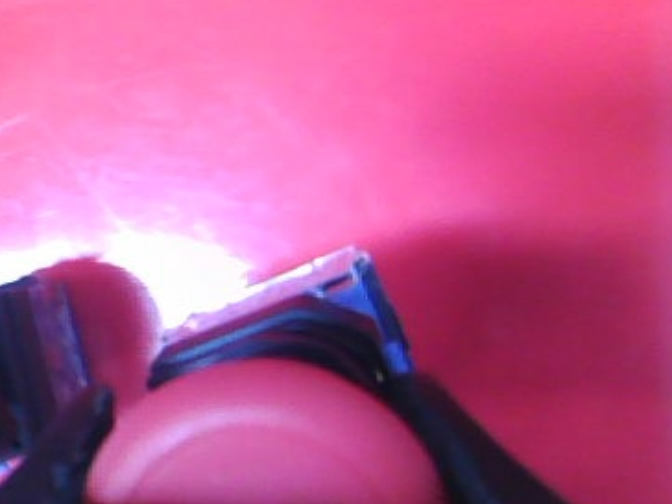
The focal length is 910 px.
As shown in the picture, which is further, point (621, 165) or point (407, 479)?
point (621, 165)

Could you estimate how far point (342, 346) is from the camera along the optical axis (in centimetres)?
11.1

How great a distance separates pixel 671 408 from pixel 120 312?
124 mm

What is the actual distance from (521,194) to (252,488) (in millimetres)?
141

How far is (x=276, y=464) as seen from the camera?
0.082m

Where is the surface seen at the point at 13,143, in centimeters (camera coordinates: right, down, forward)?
(-7.6, -2.6, 20.9)

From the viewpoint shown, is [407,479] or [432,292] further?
[432,292]

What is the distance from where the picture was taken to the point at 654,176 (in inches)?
8.22

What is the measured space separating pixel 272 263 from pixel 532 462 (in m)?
0.072

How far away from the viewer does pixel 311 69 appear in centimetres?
20.9

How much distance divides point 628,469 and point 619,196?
0.195 ft

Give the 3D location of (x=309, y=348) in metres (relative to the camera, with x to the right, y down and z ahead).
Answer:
(-0.003, 0.011, 0.104)

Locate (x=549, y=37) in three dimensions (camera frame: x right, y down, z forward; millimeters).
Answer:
(48, -48, 209)

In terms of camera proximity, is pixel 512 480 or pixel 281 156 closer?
pixel 512 480

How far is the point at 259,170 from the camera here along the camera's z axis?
209 mm

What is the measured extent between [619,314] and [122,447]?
0.149 meters

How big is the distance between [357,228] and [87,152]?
0.216 ft

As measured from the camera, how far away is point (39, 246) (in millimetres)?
209

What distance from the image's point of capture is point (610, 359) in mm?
209

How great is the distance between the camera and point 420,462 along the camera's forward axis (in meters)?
0.087

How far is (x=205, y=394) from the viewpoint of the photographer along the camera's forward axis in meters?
0.085
